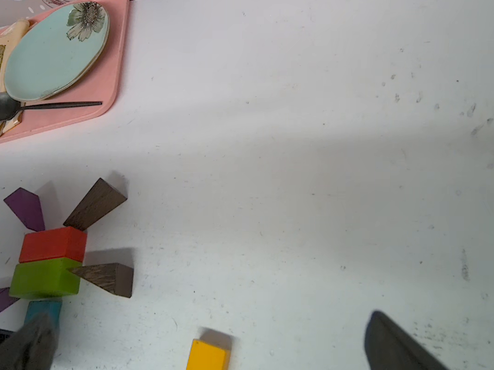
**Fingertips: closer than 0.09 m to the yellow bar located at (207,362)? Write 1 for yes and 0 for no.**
0

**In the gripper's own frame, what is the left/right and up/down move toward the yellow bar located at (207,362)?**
left: 0.003 m and down: 0.158 m

